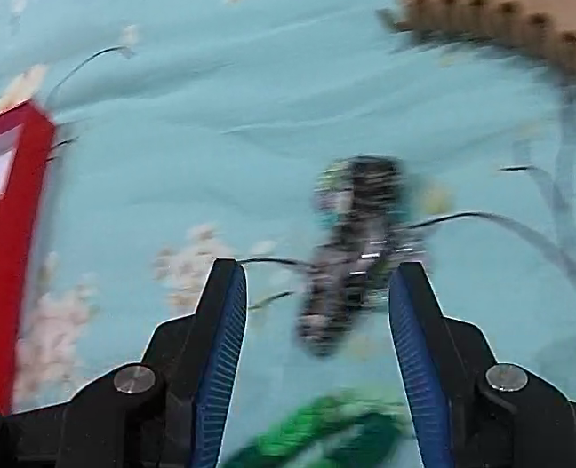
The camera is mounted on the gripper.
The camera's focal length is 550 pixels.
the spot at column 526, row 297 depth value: 16 cm.
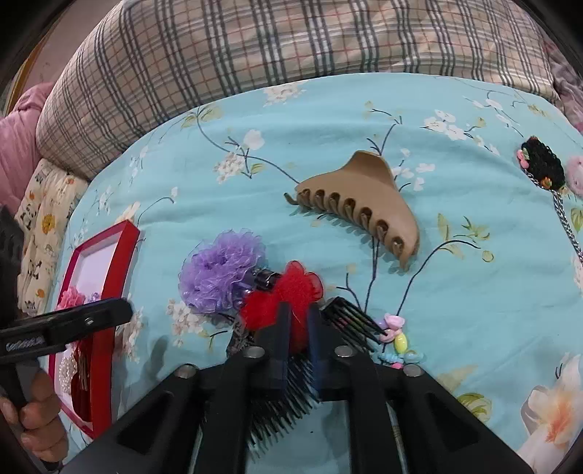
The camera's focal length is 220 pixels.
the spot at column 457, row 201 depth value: 14 cm.
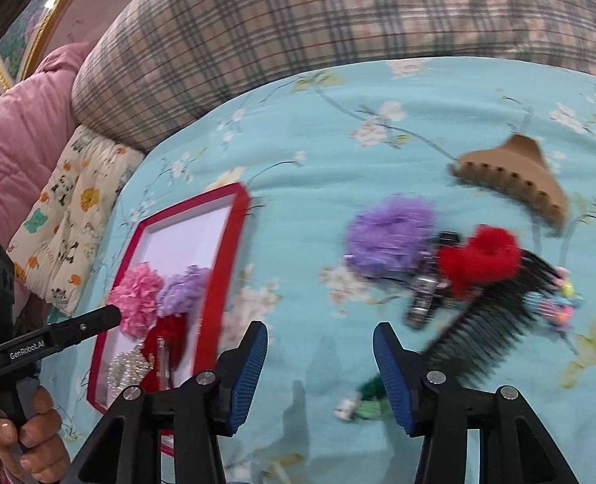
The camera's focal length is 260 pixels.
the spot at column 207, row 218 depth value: 32 cm.
